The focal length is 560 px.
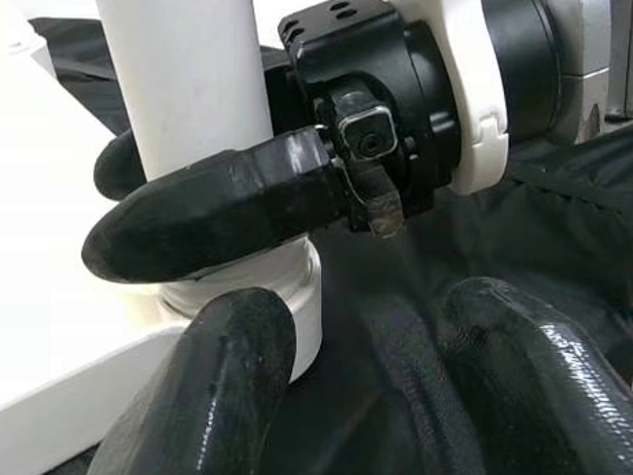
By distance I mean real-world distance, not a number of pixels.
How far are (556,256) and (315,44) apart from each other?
6.45 inches

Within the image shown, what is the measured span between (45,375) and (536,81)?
157 millimetres

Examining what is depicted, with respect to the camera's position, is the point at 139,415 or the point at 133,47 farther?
the point at 133,47

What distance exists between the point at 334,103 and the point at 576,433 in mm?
95

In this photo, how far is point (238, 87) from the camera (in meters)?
0.144

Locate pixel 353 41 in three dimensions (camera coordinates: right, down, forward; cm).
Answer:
(0.9, -4.6, 13.6)

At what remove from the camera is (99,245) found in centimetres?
14.1

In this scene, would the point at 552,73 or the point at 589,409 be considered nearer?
the point at 589,409

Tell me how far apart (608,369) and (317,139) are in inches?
3.34

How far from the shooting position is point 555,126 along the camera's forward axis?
161 millimetres

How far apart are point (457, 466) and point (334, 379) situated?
0.182 ft

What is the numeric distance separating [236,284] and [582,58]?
11.0cm

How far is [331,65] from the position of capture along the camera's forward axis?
0.447ft

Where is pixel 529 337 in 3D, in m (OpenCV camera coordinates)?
(0.027, 0.013, 0.071)

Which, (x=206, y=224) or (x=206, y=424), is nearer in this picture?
(x=206, y=424)

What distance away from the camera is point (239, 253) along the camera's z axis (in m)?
0.136

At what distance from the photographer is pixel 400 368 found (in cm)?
21.4

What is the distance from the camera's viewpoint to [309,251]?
19.9 cm

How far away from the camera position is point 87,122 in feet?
1.033

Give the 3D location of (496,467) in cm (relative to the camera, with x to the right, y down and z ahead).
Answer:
(2.4, 3.1, 7.4)

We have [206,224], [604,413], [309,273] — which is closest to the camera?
[604,413]

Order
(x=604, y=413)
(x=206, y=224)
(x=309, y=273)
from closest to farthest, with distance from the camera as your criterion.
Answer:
(x=604, y=413) → (x=206, y=224) → (x=309, y=273)

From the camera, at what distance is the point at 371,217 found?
141 mm
